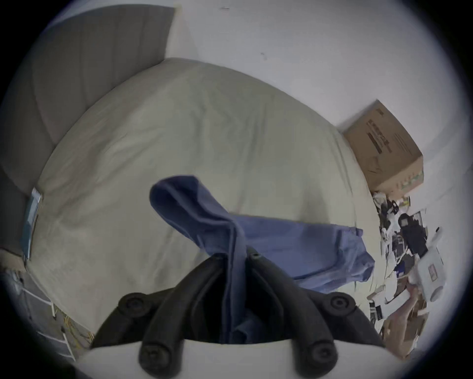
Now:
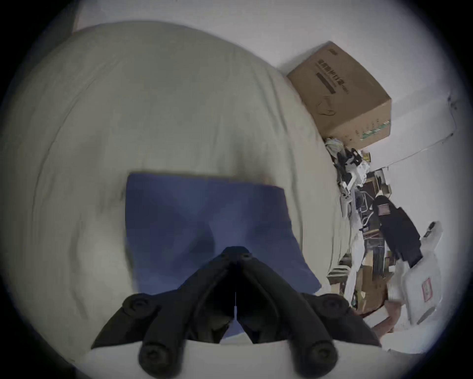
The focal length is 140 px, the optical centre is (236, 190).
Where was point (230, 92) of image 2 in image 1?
[325, 169]
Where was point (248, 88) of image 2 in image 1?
[331, 162]
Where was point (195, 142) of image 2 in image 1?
[321, 207]
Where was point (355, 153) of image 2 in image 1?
[394, 204]
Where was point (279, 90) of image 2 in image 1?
[343, 155]
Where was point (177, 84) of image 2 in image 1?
[304, 164]
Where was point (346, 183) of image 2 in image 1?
[386, 229]
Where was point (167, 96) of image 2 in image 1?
[303, 174]
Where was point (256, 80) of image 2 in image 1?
[331, 151]
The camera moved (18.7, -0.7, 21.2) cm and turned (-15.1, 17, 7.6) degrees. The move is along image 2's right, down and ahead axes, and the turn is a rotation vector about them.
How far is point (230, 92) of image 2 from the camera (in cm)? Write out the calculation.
Same point in image 1: (325, 169)
Lens distortion: too large to triangulate
Estimated depth ≈ 28.7 cm
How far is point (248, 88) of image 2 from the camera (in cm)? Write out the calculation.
Same point in image 1: (331, 162)
Lens distortion: too large to triangulate
Estimated depth ≈ 34.4 cm
